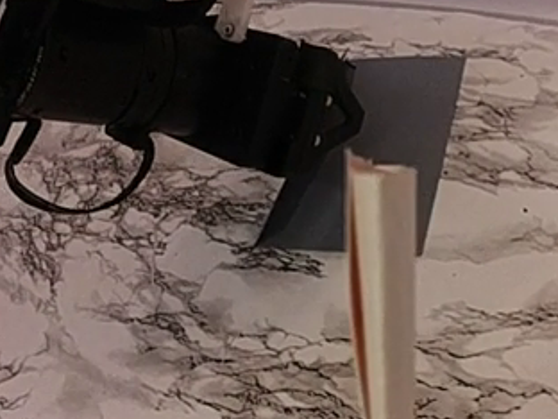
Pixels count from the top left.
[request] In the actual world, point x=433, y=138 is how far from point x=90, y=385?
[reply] Approximately 28.4cm.
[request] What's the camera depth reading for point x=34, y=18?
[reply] 22.3cm, roughly.
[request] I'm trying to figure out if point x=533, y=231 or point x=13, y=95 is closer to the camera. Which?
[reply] Closer: point x=13, y=95
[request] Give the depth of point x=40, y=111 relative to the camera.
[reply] Approximately 23.8cm.
